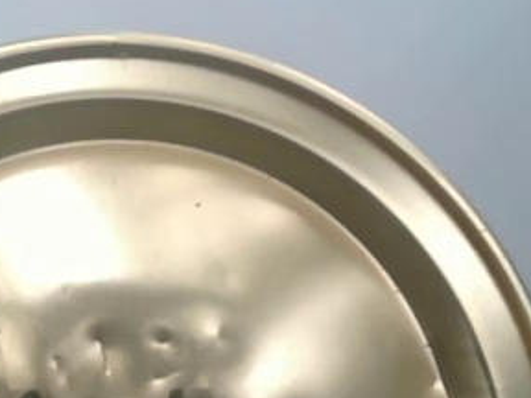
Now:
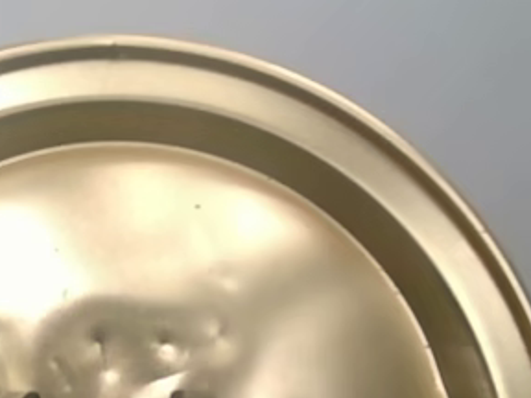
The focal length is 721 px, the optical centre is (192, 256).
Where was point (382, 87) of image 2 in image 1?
hidden
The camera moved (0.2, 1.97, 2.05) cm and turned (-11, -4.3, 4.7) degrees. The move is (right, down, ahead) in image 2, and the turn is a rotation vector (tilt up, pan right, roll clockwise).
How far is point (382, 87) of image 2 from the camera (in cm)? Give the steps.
Match in image 1: hidden, so can't triangulate
Depth by eye: about 46.6 cm
